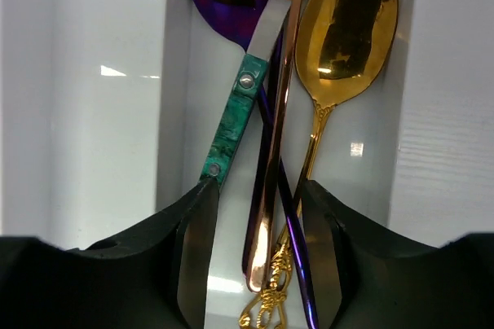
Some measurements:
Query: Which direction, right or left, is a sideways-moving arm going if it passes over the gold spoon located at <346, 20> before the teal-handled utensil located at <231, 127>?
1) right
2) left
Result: 2) left
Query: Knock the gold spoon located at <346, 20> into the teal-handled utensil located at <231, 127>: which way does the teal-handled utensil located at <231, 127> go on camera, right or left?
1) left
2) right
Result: 1) left
